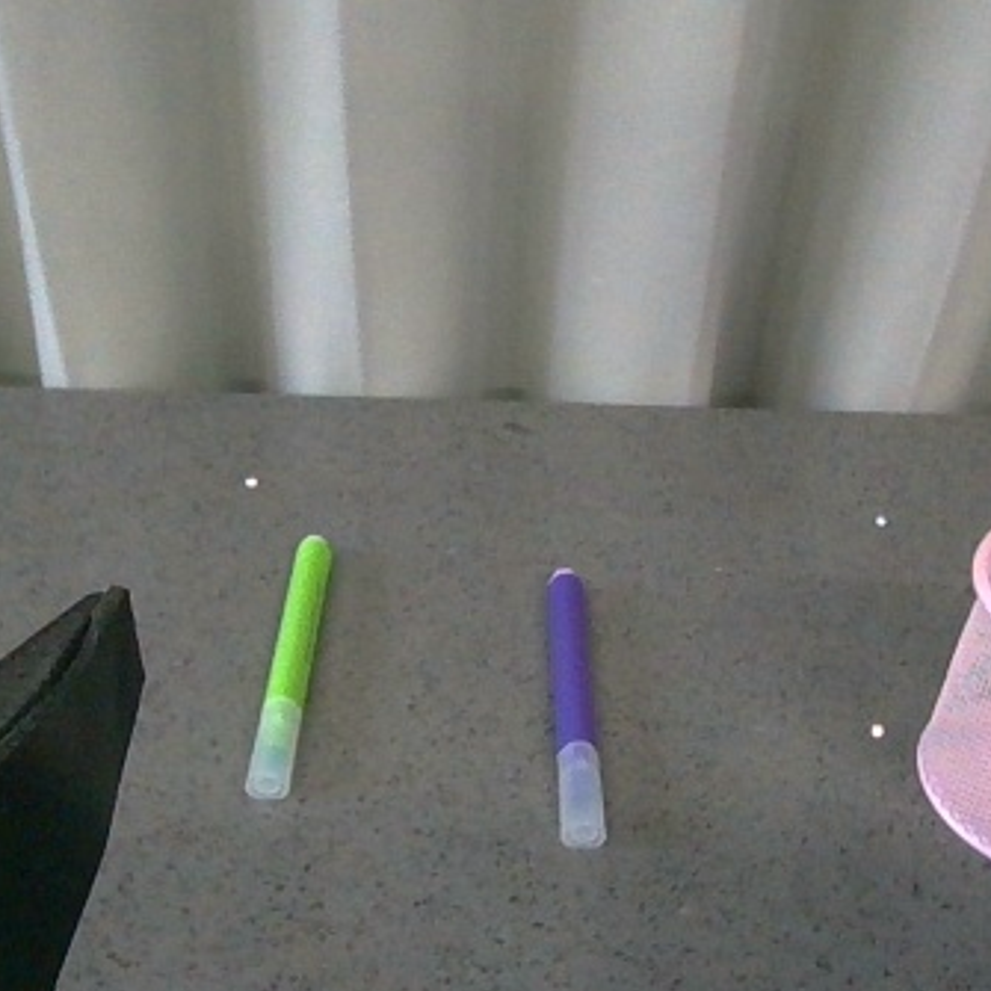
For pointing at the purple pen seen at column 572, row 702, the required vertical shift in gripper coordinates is down.
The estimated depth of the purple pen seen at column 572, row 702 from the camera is 456 millimetres.
